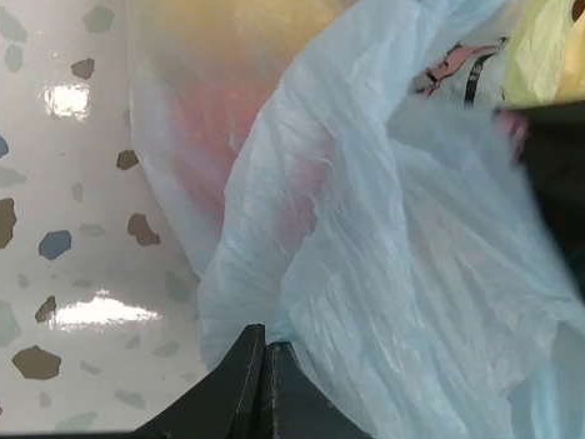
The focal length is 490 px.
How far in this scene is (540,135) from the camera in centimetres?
17.5

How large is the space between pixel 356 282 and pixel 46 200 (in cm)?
16.4

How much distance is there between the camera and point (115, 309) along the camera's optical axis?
0.791ft

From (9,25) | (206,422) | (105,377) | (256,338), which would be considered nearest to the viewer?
(206,422)

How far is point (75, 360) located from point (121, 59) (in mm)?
147

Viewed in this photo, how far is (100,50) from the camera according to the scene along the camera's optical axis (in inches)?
9.02

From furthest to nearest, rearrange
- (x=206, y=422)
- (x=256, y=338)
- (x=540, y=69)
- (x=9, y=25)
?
(x=540, y=69) → (x=9, y=25) → (x=256, y=338) → (x=206, y=422)

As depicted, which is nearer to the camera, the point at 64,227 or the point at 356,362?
the point at 356,362

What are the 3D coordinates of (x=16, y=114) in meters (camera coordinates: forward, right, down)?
(0.214, -0.120, -0.046)

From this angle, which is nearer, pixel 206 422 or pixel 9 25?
pixel 206 422

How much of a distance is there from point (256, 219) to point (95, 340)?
14.8cm

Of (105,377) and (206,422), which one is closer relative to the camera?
(206,422)

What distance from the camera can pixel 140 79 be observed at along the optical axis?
0.760ft

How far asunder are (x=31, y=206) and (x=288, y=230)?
145 millimetres

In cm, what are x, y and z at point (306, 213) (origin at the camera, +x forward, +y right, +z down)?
(13.2, 0.4, -0.2)

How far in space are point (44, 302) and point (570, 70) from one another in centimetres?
32.6

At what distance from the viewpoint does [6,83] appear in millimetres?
212

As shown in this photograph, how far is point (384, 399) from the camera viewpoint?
0.406 ft

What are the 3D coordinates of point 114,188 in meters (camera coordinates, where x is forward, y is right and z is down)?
(0.237, -0.086, -0.015)

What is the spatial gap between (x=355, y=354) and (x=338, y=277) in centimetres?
2.0

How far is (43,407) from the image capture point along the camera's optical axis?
0.227 metres

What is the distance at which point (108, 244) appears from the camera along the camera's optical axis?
0.237 meters

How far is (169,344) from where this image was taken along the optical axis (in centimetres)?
25.6
